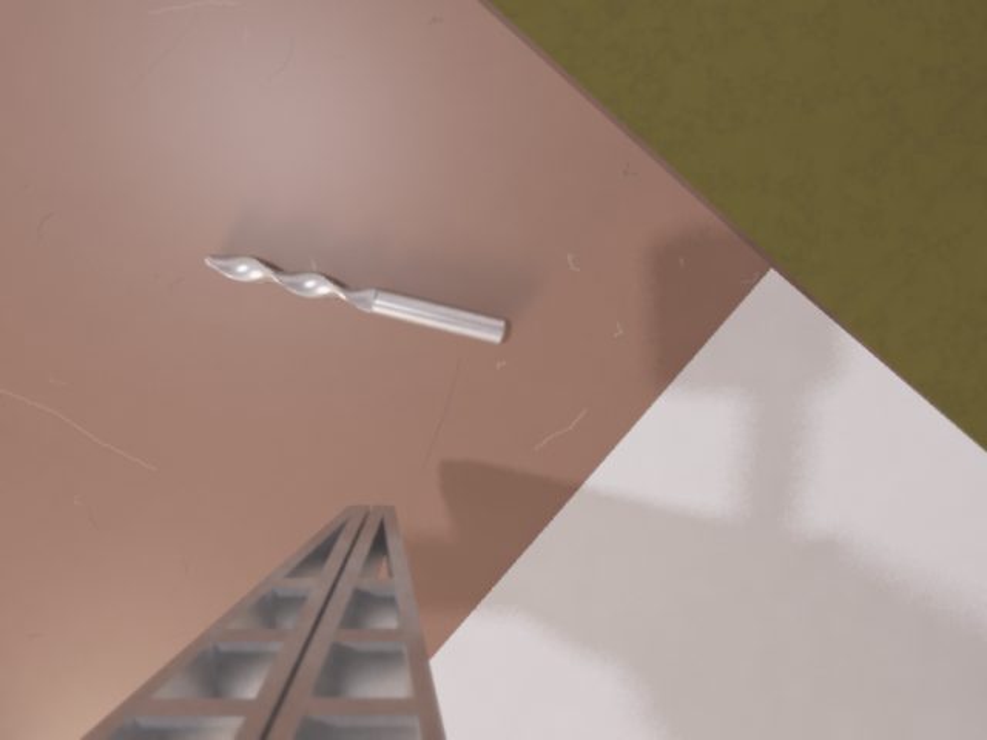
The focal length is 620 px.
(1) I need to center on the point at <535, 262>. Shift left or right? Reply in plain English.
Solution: Right for the point at <535, 262>.
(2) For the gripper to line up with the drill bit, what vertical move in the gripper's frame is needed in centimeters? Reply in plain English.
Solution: Approximately 3.9cm up.
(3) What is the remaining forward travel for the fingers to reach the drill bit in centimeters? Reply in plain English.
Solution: That'd be 4.0cm.
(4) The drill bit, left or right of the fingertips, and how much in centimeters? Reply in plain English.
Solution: I'd say 0.7cm to the left.
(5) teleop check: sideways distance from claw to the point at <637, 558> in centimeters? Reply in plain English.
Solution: Approximately 6.5cm to the right.
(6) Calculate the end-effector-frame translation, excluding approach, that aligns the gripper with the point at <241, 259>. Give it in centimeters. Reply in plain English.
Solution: Approximately 3.6cm to the left and 4.8cm up.
